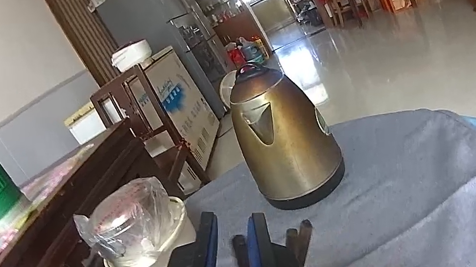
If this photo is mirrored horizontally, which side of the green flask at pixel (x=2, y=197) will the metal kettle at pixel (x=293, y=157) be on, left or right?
Left
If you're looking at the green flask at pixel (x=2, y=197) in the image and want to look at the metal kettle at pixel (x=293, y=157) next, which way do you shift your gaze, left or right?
Right
